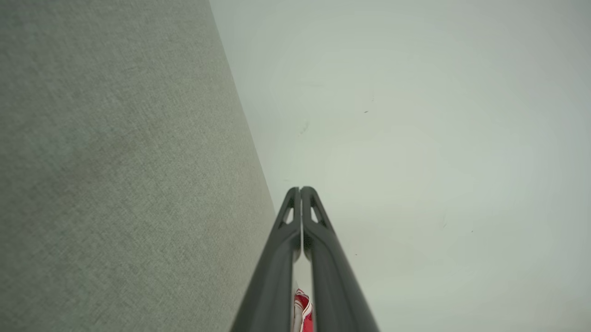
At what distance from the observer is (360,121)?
1.995ft

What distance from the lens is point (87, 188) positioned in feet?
0.384

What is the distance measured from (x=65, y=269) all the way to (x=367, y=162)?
660 millimetres

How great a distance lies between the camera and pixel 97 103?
12.8cm

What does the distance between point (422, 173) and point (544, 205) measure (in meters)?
0.410

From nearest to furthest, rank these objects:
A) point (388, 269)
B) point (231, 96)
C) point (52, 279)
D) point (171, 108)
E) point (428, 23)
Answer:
point (52, 279) → point (171, 108) → point (231, 96) → point (428, 23) → point (388, 269)

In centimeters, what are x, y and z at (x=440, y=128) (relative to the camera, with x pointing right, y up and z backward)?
(39.8, 12.8, -60.7)

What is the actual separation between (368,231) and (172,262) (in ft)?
2.459

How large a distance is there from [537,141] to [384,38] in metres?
0.537

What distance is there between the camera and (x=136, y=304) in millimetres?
136

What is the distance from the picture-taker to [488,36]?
0.487 meters

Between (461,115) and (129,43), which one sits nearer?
(129,43)

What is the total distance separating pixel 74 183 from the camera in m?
0.111

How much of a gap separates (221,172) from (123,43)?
0.142m

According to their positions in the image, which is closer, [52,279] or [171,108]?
[52,279]

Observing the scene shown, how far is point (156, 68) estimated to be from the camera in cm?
17.8

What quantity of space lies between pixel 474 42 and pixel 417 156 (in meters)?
0.301

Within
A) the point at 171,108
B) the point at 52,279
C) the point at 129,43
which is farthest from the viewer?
the point at 171,108

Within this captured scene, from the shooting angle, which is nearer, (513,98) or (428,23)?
(428,23)

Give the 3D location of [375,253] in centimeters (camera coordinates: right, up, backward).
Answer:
(31.1, -30.7, -87.3)

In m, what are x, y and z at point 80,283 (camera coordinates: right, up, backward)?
(-0.109, -0.055, -0.108)

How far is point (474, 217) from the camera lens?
759 millimetres

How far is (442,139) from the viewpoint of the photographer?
24.55 inches
